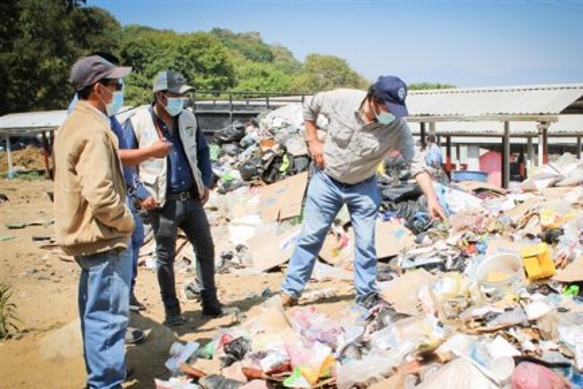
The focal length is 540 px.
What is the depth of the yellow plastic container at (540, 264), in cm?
434.8
